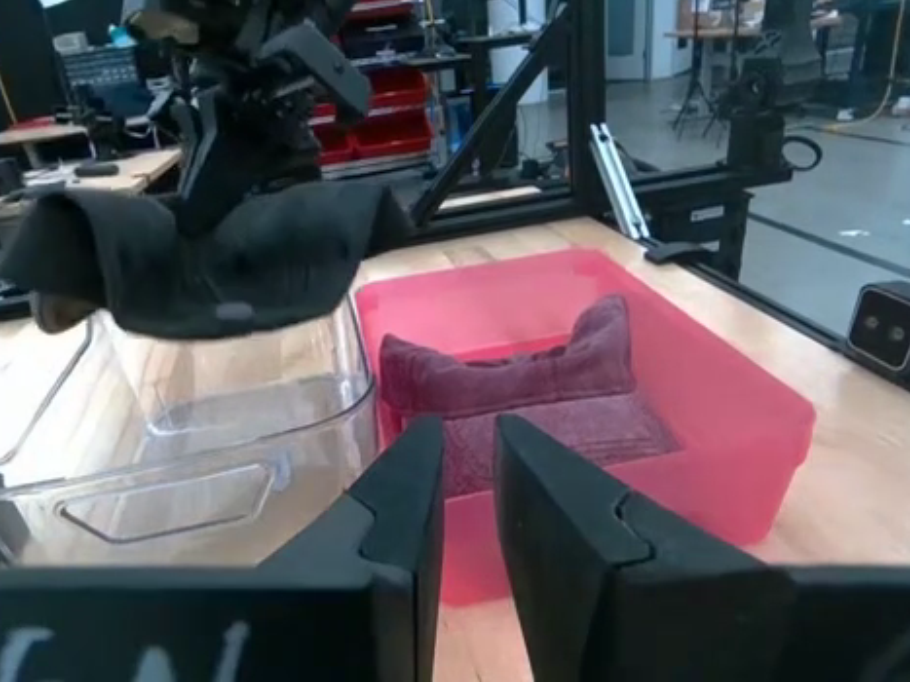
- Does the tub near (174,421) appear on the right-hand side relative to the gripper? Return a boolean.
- false
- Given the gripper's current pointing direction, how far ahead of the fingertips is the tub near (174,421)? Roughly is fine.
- 0.32 m
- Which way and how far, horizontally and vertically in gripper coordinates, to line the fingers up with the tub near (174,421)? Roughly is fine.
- 0.19 m left, 0.16 m down
